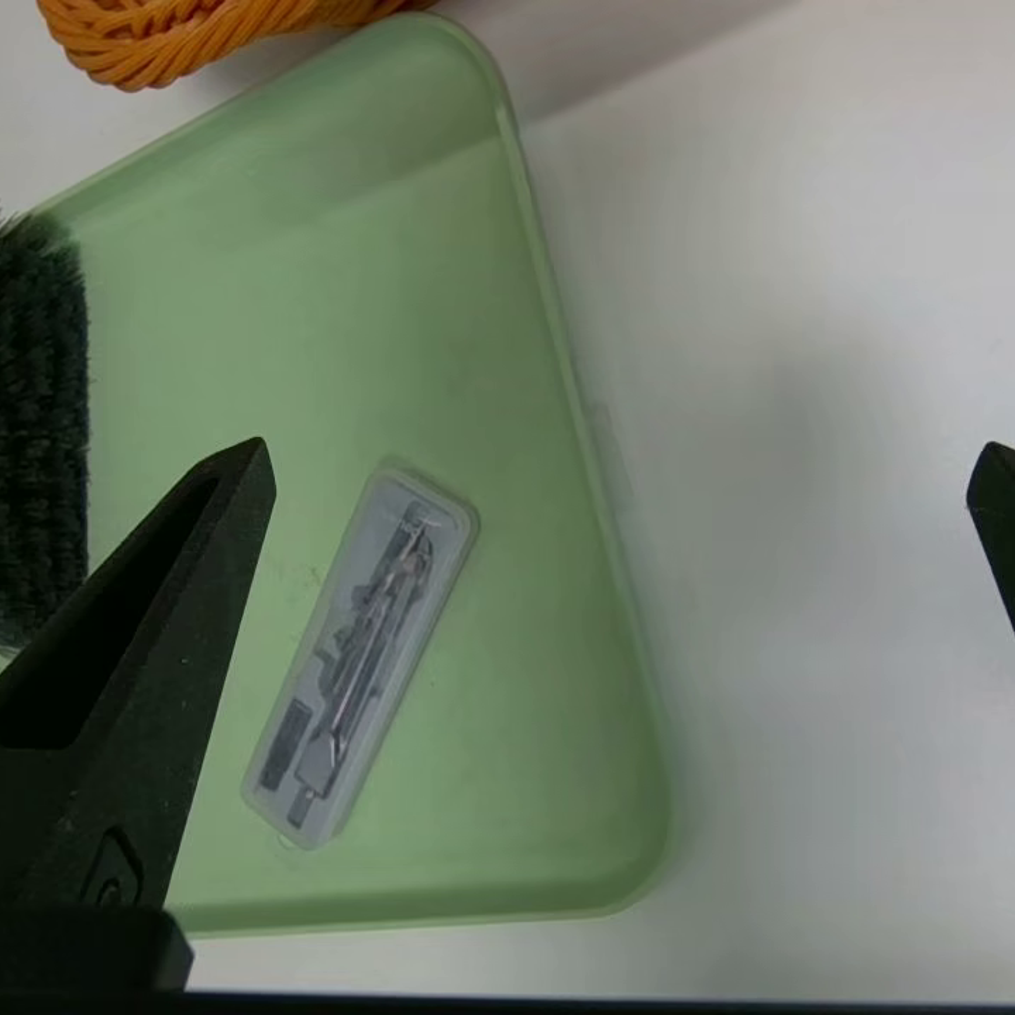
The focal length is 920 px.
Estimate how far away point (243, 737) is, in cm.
31.9
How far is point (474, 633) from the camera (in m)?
0.280
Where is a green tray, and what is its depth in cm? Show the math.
Position in the image: (322, 293)
Edges: (255, 92), (435, 920)
Span in the image = √((435 − 255)² + (920 − 92)²) = 847 px
True span ≈ 27.4 cm
Distance = focal length × true span ÷ span in the image = 920 × 27.4 ÷ 847 = 29.8 cm
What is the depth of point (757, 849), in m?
0.252
